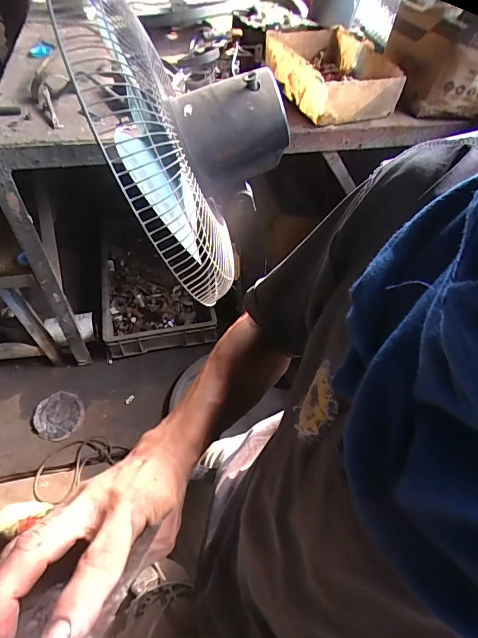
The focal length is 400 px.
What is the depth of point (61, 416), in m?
1.242
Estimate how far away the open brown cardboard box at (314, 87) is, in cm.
96.3
